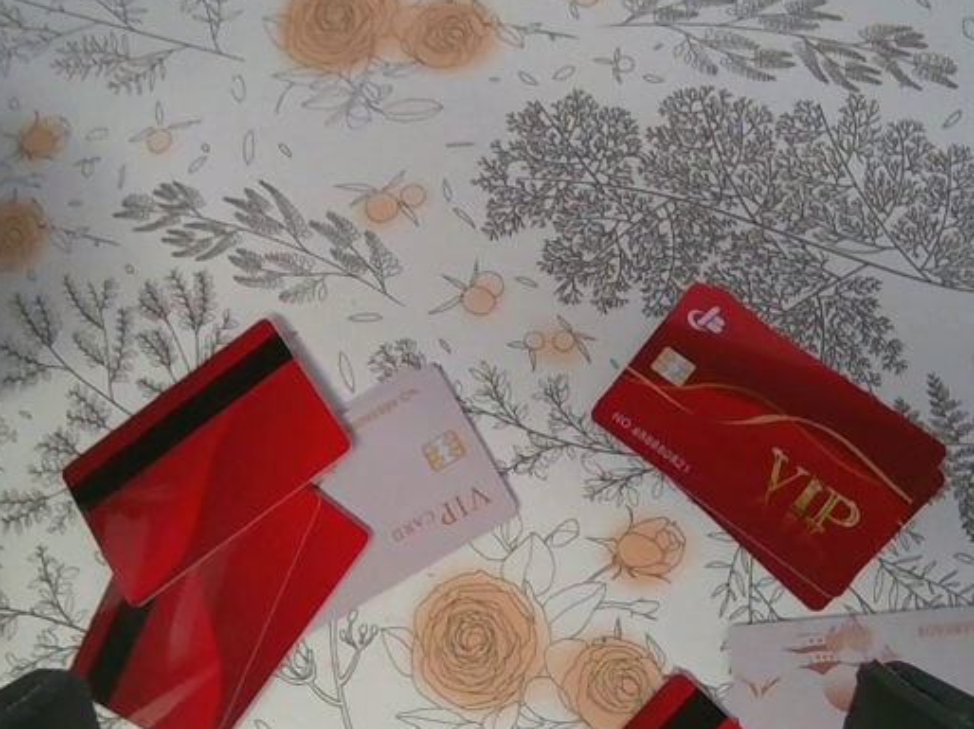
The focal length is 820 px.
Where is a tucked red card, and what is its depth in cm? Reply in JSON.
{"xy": [791, 453], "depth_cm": 23.2}
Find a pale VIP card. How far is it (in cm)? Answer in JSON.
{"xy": [415, 481], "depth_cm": 24.7}
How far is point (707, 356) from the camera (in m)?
0.241
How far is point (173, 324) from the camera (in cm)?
27.3
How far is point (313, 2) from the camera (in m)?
0.293
